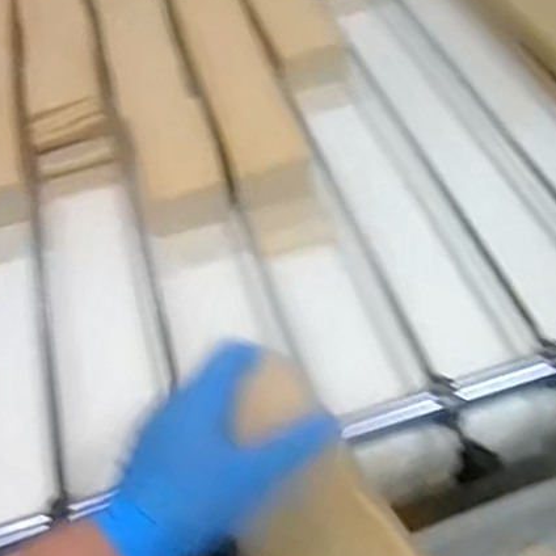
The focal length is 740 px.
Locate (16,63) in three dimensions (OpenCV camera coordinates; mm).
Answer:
(-298, -244, 822)

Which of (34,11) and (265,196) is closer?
(265,196)

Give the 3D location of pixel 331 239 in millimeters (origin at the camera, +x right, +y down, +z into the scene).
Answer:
(50, -37, 700)

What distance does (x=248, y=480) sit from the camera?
42.7cm

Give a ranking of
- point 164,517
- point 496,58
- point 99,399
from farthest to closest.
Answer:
point 496,58 → point 99,399 → point 164,517

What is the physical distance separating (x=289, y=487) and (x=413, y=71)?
0.542m

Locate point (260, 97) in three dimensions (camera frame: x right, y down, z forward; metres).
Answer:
(-0.019, -0.197, 0.795)

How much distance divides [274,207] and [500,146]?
241mm

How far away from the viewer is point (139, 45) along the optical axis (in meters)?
0.812

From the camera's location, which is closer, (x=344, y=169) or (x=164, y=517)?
(x=164, y=517)

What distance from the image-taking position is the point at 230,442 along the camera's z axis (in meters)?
0.433

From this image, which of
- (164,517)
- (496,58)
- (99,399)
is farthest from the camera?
(496,58)

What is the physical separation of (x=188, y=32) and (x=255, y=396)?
540mm

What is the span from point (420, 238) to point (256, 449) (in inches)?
13.90

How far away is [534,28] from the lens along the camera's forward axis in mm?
830

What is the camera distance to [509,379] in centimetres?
56.4

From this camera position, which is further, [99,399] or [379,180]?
[379,180]

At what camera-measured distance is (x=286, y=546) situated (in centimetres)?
41.4

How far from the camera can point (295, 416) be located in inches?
17.47

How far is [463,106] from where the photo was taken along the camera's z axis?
0.781m

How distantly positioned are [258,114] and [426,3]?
27.4cm

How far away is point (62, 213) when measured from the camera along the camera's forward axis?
72.7 centimetres

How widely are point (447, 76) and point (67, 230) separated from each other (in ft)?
1.444
